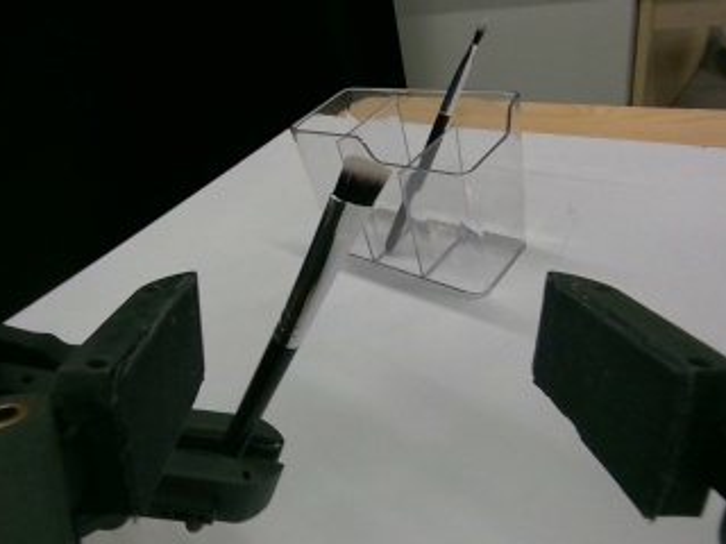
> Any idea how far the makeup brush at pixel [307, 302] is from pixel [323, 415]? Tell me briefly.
The distance of the makeup brush at pixel [307, 302] from pixel [323, 415] is about 16.8 centimeters.
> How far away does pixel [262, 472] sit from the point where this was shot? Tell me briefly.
Pixel [262, 472] appears at a camera distance of 14.3 centimeters.
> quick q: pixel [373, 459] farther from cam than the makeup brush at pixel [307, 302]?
yes
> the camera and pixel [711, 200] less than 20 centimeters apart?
no
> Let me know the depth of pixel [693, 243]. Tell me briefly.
From where the picture was taken, pixel [693, 243] is about 29.4 centimeters away.
